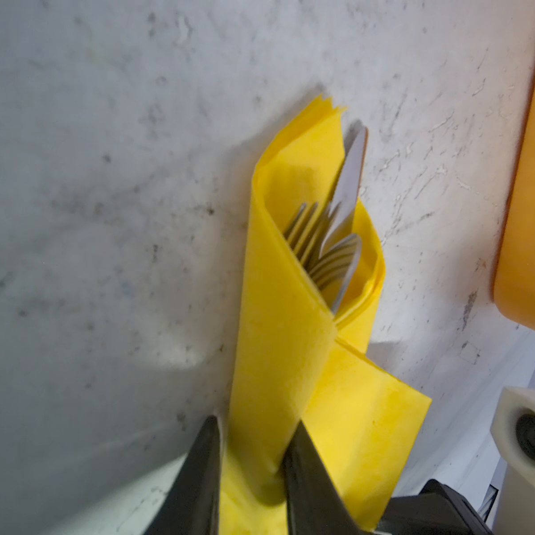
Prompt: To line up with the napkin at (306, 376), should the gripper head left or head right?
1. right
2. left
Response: 1.

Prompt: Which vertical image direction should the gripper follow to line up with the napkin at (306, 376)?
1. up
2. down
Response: 1.

